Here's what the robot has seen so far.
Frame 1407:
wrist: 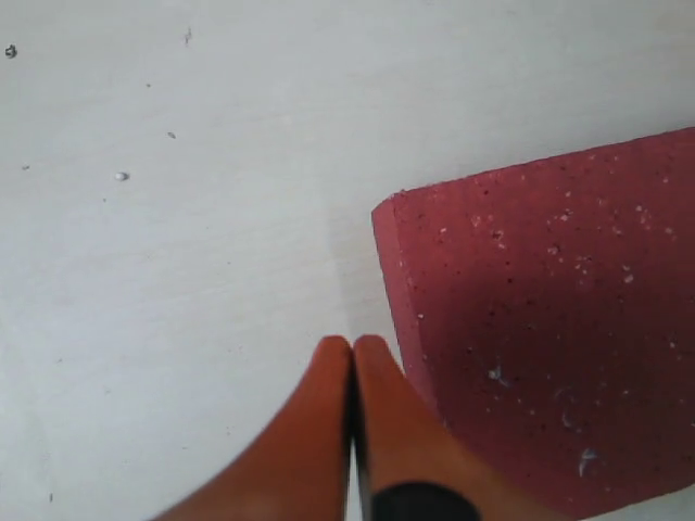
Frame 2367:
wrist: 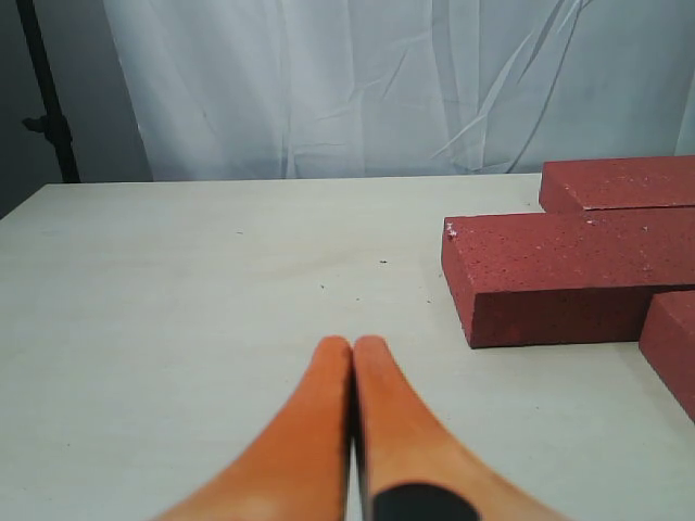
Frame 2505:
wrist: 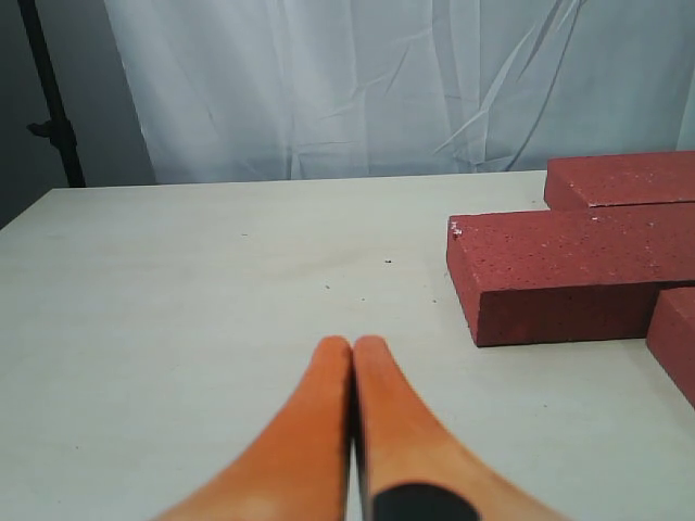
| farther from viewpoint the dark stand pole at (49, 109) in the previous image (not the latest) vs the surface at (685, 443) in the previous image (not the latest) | the dark stand pole at (49, 109) in the previous image (not the latest) |
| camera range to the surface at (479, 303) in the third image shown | 38.4 cm |
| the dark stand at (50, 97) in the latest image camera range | 66.8 cm |
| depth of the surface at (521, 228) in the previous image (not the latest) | 46.0 cm |
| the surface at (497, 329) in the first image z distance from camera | 17.4 cm |
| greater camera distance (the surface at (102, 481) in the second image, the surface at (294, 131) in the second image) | the surface at (294, 131) in the second image |
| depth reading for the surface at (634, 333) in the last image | 40.1 cm |
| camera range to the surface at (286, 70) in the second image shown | 67.7 cm |
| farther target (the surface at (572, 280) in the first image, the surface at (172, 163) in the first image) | the surface at (172, 163) in the first image |
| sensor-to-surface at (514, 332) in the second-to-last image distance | 39.7 cm |
